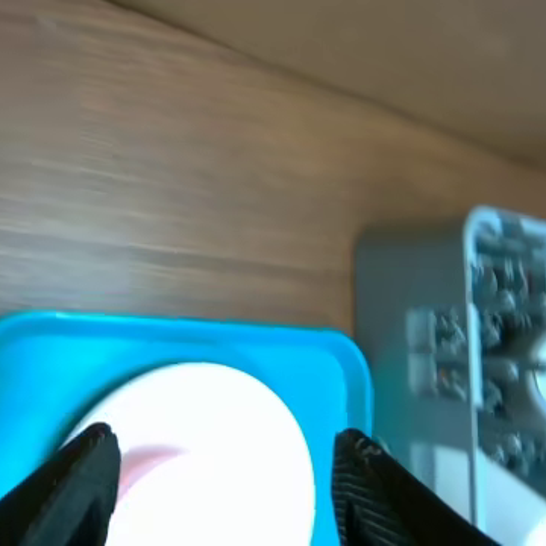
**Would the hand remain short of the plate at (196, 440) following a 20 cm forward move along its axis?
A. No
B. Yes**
A

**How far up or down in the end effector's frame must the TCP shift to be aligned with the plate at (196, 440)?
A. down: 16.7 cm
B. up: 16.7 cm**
A

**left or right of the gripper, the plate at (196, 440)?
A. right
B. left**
B

